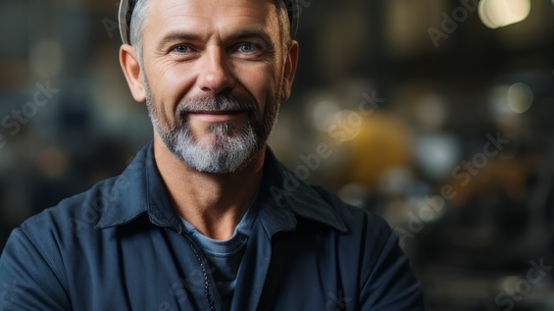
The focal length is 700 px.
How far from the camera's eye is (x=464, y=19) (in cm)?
1016

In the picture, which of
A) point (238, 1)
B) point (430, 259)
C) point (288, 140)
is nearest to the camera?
point (238, 1)

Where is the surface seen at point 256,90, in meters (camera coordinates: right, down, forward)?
(-0.04, -0.13, 1.44)

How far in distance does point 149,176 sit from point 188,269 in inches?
8.9

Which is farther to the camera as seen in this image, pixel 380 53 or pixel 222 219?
pixel 380 53

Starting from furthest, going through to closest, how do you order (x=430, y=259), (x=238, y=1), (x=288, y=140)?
1. (x=288, y=140)
2. (x=430, y=259)
3. (x=238, y=1)

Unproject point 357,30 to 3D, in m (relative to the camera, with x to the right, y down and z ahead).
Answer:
(1.26, -1.96, 11.09)

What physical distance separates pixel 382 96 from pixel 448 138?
5.15ft

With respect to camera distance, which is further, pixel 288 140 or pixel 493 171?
pixel 288 140

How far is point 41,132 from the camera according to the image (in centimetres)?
814

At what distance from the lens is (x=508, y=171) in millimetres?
6883

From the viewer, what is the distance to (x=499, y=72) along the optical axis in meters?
9.61

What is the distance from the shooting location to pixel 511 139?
7.51 metres

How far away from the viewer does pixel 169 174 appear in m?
1.54

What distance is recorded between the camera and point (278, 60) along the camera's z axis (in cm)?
150

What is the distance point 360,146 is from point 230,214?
25.4 feet

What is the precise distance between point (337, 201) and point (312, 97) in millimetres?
8838

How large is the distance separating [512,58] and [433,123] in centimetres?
131

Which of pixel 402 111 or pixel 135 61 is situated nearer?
pixel 135 61

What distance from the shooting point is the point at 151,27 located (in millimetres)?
1449

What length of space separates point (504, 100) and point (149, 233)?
864 centimetres

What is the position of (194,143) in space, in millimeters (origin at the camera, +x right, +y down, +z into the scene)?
(-171, -24, 1446)

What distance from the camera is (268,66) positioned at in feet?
4.79
